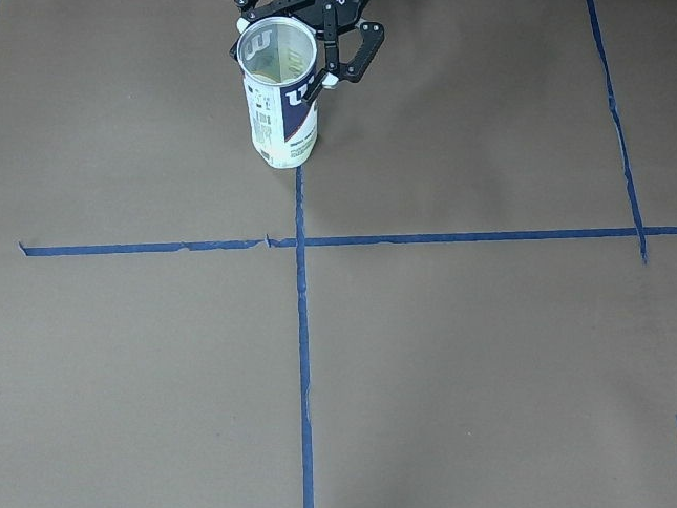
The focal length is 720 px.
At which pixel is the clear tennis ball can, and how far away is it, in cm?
(277, 55), 76.4 cm
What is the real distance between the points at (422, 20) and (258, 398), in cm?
51.8
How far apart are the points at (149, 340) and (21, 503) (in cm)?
19.1
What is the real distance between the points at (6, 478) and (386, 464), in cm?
38.0
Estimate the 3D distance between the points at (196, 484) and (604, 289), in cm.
48.7
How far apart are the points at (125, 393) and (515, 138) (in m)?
0.536
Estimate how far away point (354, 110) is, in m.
0.906
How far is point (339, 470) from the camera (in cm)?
73.4
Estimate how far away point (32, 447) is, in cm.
73.4
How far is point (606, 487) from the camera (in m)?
0.743
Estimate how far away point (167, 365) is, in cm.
77.3
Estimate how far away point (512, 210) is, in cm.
86.1
